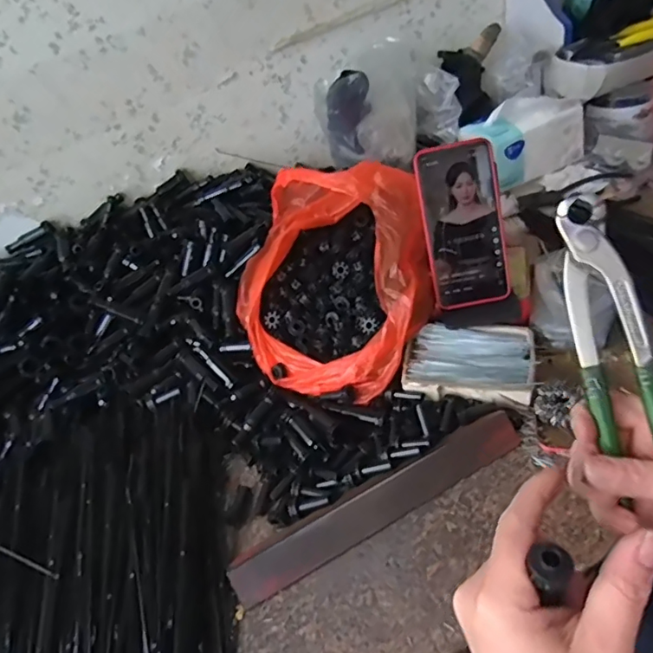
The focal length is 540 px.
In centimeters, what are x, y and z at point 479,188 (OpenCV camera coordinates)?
(15.4, -13.9, 53.9)

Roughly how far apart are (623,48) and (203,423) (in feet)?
2.425

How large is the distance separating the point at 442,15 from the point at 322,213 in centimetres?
40.5

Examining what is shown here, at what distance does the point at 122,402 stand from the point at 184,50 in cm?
45.1

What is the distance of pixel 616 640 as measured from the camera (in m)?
0.220

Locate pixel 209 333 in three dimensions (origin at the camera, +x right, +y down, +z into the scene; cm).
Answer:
(-13.8, 0.9, 63.3)

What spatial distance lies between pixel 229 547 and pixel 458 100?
64.4cm

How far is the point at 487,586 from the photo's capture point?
0.780ft

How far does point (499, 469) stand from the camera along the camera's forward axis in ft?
1.609

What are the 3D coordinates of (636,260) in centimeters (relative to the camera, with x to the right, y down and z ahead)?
(34.1, -7.3, 58.5)

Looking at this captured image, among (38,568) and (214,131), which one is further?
(214,131)

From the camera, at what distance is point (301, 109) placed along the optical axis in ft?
2.637

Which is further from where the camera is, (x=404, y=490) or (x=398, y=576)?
(x=404, y=490)

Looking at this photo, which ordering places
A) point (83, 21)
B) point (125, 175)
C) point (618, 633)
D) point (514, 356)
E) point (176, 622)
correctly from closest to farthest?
point (618, 633) < point (176, 622) < point (514, 356) < point (83, 21) < point (125, 175)

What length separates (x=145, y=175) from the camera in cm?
76.6

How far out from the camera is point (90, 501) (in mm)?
516

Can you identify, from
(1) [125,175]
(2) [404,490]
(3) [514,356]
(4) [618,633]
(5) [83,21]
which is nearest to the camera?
(4) [618,633]

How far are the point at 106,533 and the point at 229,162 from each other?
53.3cm

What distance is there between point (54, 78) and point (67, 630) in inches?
23.63

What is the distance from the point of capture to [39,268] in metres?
0.701

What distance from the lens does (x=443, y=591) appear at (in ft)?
1.396

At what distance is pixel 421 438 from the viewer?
514 millimetres
